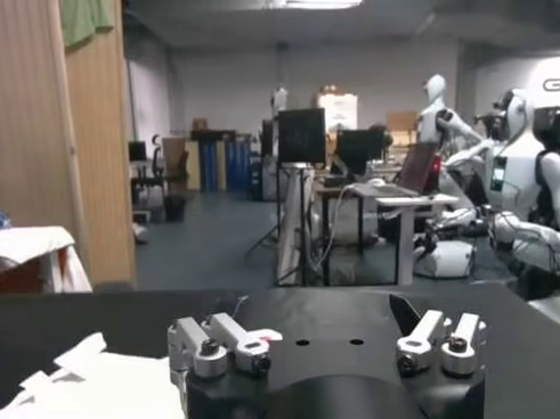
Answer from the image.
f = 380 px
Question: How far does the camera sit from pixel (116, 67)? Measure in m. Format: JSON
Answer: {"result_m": 2.453}

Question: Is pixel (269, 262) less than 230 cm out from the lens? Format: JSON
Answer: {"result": false}

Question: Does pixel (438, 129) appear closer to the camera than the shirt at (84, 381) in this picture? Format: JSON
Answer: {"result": false}

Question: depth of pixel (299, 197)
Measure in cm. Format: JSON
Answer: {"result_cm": 254.7}

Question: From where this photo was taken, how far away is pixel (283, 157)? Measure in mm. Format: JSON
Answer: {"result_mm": 2268}

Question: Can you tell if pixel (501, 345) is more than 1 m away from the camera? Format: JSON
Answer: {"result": false}

